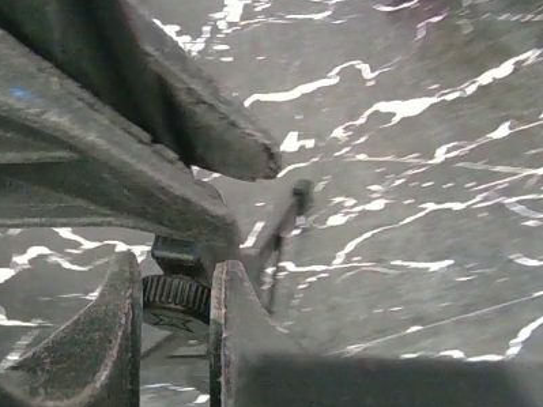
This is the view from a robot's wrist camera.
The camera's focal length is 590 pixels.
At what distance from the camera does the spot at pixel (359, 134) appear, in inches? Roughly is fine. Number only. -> 14
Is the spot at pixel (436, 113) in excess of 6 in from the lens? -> yes
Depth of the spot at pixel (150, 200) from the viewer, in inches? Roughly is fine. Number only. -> 5
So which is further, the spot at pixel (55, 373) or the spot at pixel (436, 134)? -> spot at pixel (436, 134)
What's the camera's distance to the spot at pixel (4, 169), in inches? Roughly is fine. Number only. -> 5
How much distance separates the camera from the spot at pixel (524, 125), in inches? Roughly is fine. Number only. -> 13
